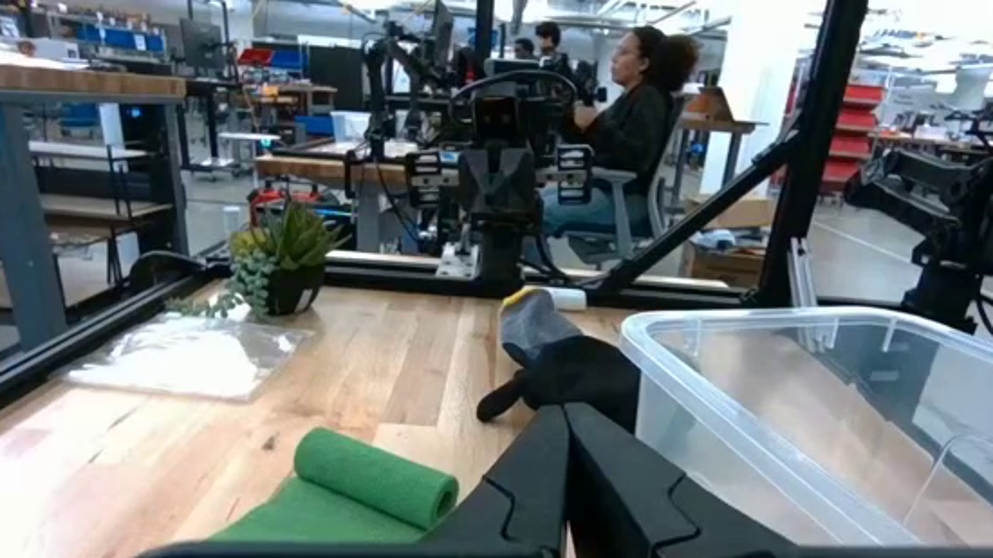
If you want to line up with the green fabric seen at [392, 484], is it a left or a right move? Left.
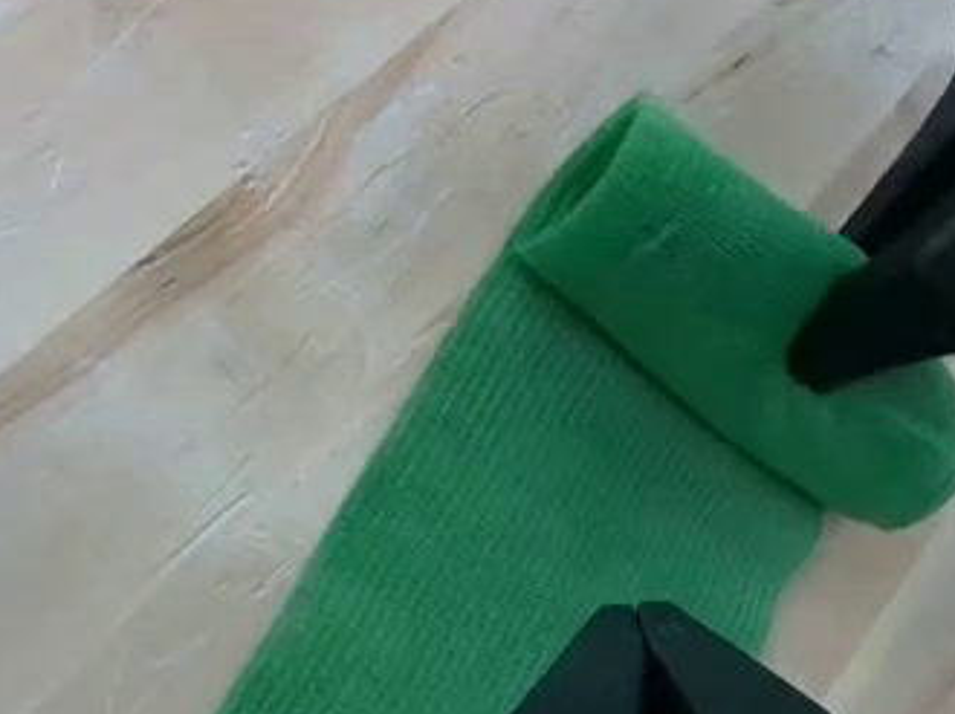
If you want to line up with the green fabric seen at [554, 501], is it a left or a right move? Left.
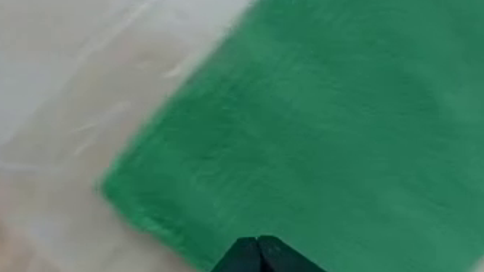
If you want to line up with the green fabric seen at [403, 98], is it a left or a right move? Right.
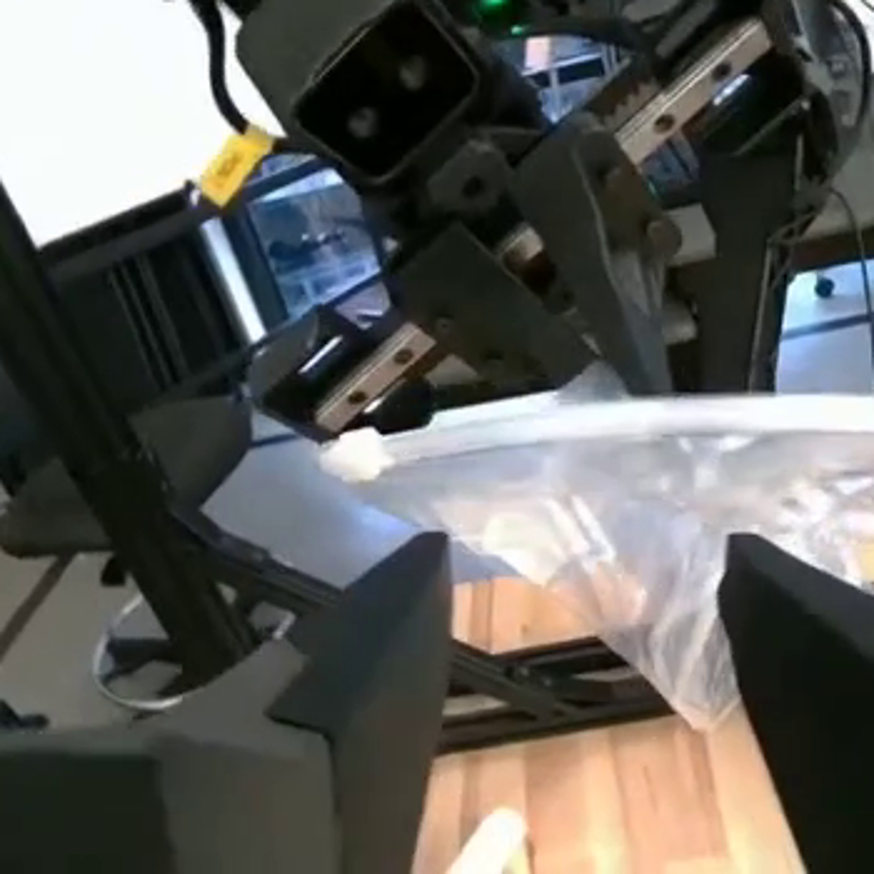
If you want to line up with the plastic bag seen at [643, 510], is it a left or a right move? Right.
